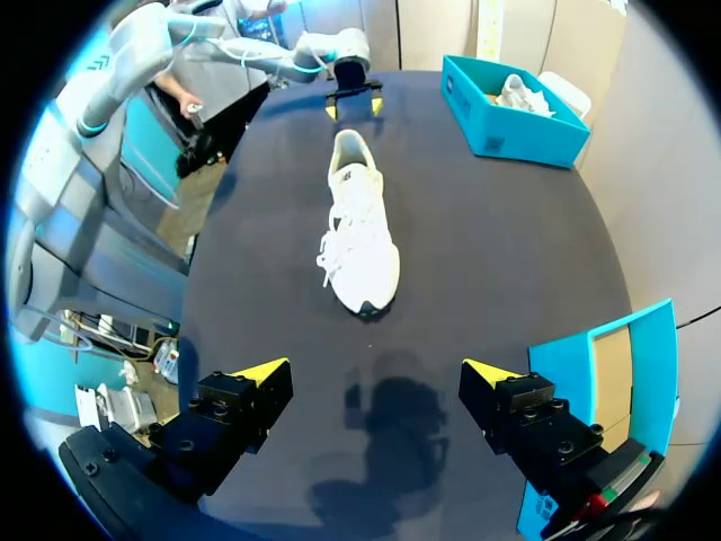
What's the depth of the spot at pixel (210, 339) in this frame?
=> 348 mm
What's the depth of the spot at pixel (507, 321) in this frame?
=> 322 mm
What's the depth of the spot at pixel (249, 342) in this frame?
=> 343 mm
What's the depth of the spot at pixel (292, 367) in this frame?
=> 325 mm
What's the depth of the spot at pixel (306, 401) in this frame?
=> 305 mm
